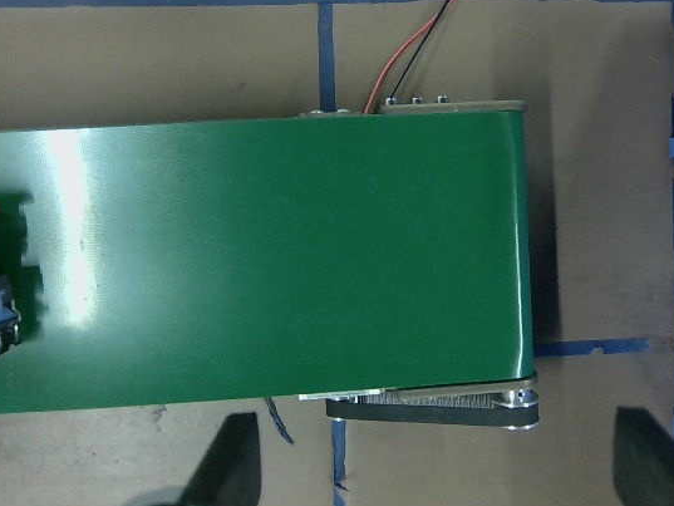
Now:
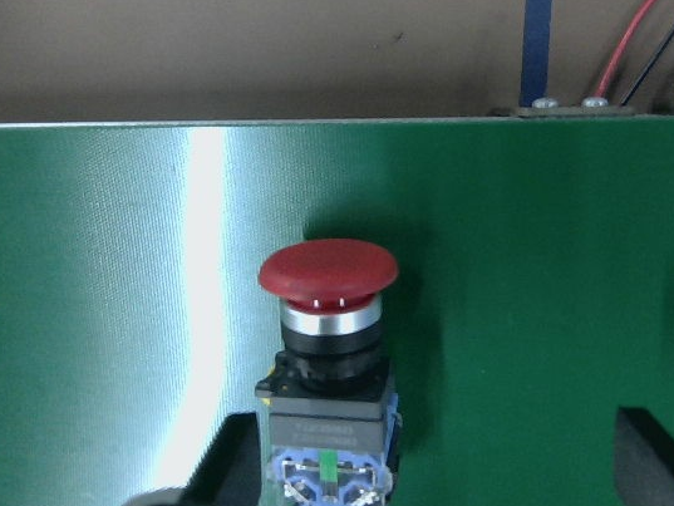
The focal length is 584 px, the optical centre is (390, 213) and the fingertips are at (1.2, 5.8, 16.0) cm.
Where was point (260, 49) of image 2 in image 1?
[151, 93]
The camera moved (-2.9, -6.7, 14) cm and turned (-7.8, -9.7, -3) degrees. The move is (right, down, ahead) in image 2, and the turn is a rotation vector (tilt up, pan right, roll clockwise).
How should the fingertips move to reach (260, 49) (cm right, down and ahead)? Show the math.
Same point in image 1: (151, 93)
Lens distortion: small
With the camera's turn undone = (151, 93) rotated by (7.8, 9.7, 3) degrees = (262, 6)
Shift in y = 6 - 49 = -43 px
Pixels from centre = 6 - 213 = -207 px
Depth = (focal length * move down - pixels from centre * move ahead) / shift = (584 * (-6.7) - (-207) * 14) / (-43) = (-3912.8 - (-2898)) / (-43) = -1014.8 / (-43) = 23.6 cm
Right of the camera = (x - centre x) * depth / focal length = (260 - 390) * 23.6 / 584 = -5.3 cm
Down from the camera = (y - centre y) * depth / focal length = (49 - 213) * 23.6 / 584 = -6.6 cm
From the fingertips = (right, down, depth) - fingertips = (-5.3, -6.6, 23.6) - (1.2, 5.8, 16.0) = (-6.5, -12.4, 7.6) cm
Between the fingers? no
